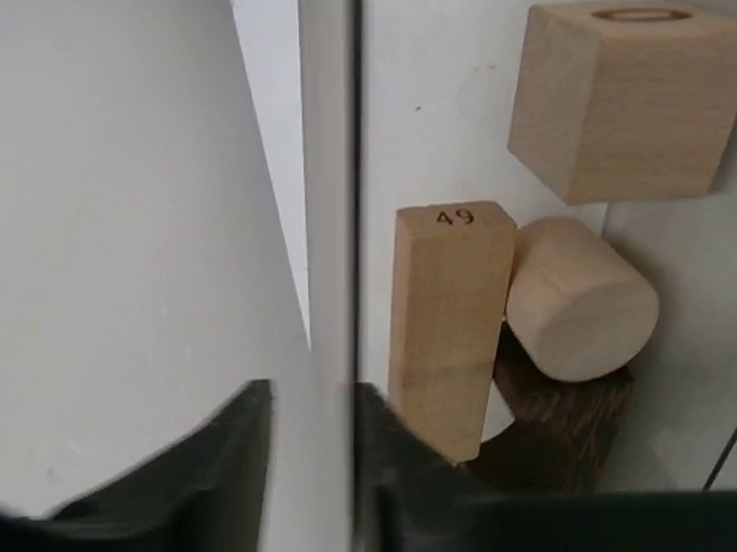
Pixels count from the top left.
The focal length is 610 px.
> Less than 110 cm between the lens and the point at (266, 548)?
yes
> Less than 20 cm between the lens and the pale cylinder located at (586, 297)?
yes
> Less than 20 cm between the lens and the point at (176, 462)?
yes
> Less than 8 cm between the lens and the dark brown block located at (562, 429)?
no
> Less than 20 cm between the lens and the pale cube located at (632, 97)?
yes
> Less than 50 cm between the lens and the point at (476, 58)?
yes
